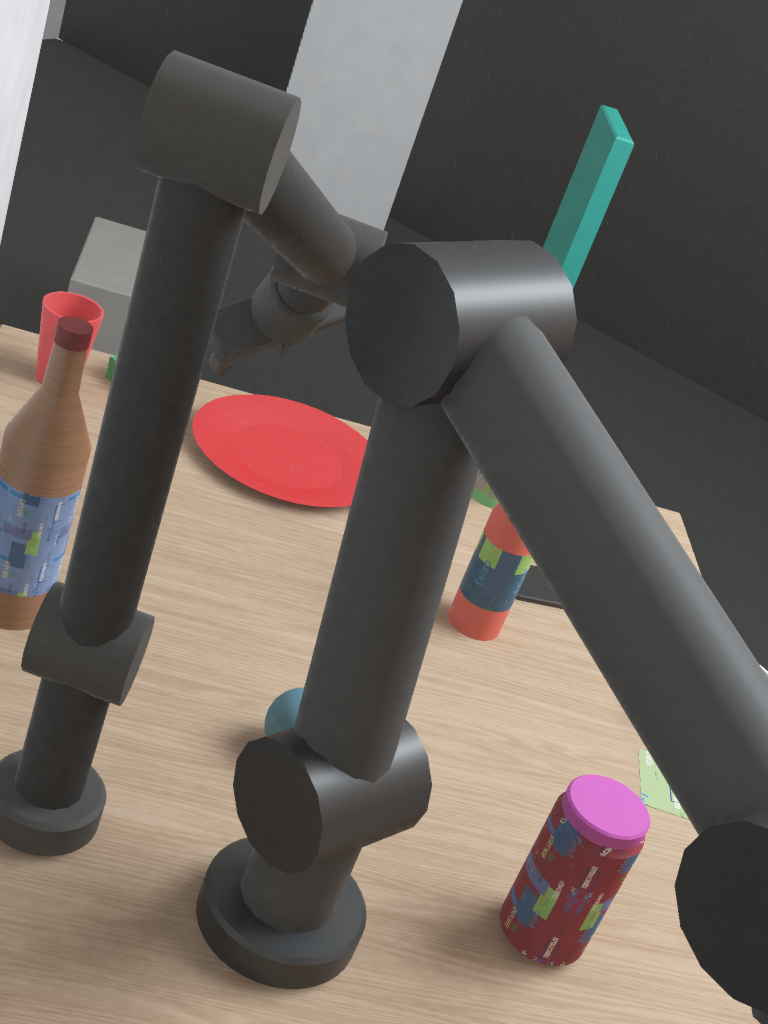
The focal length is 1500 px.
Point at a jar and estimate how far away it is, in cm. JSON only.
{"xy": [574, 870], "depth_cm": 118.6}
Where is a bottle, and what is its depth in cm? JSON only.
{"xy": [42, 478], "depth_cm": 129.4}
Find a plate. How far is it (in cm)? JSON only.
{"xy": [282, 448], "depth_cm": 180.8}
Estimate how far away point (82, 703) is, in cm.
111.0
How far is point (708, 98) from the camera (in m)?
4.59
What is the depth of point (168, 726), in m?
1.34
